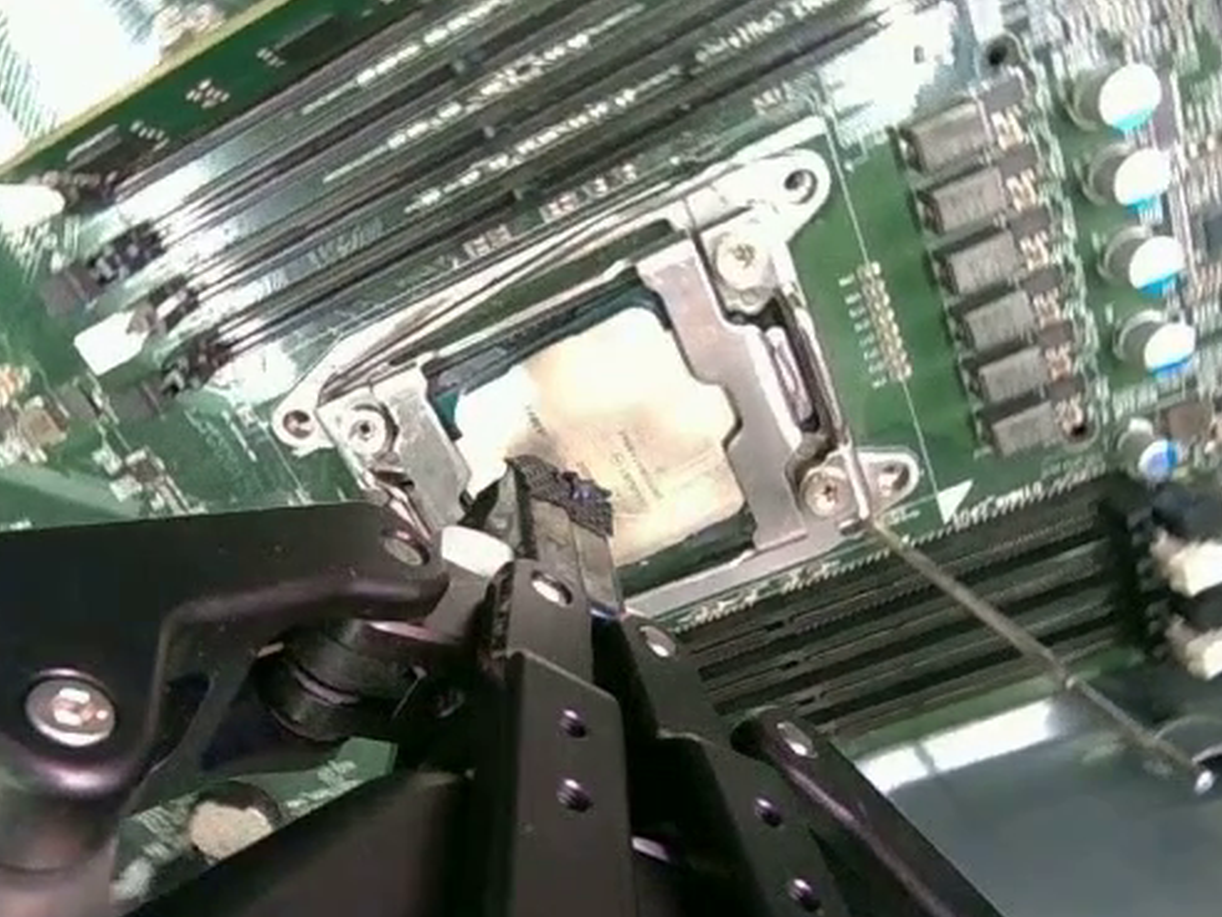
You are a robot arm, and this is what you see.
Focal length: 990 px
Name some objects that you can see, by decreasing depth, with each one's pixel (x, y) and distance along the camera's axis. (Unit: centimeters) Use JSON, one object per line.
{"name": "silver cylindrical capacitor", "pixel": [1148, 456], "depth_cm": 16.7}
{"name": "metal CPU socket bracket", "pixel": [726, 289], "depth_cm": 16.3}
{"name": "silver cylindrical capacitor", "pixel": [1153, 341], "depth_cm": 15.7}
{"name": "silver cylindrical capacitor", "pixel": [1143, 259], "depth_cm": 15.1}
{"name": "silver cylindrical capacitor", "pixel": [1126, 175], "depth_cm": 14.5}
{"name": "silver cylindrical capacitor", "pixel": [1118, 98], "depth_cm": 14.1}

